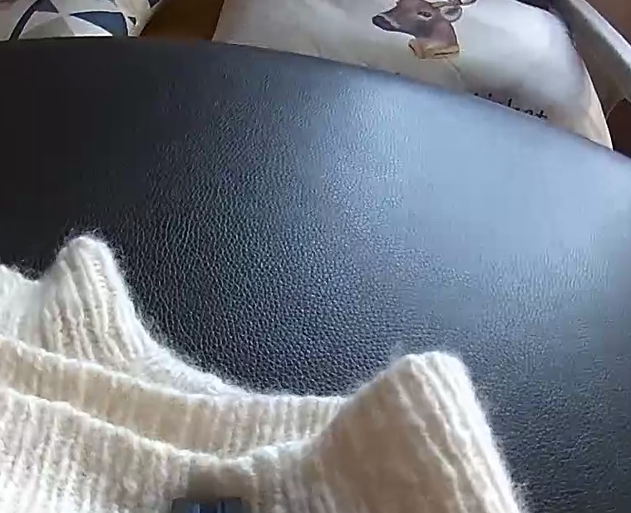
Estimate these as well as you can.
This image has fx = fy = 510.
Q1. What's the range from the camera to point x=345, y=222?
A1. 20.9cm

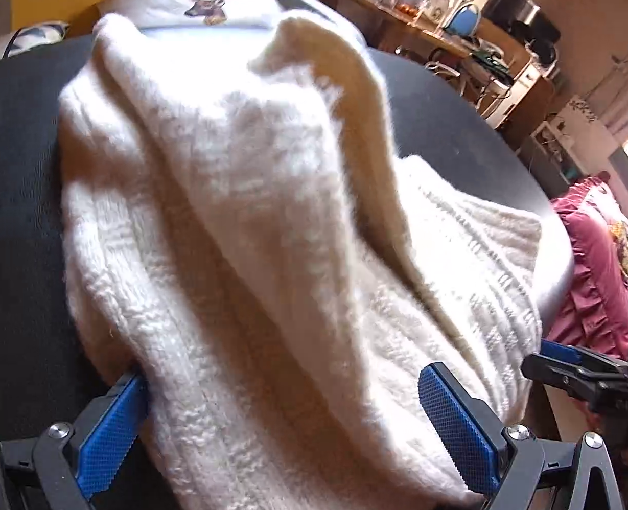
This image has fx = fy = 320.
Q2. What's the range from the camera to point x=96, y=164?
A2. 11.5cm

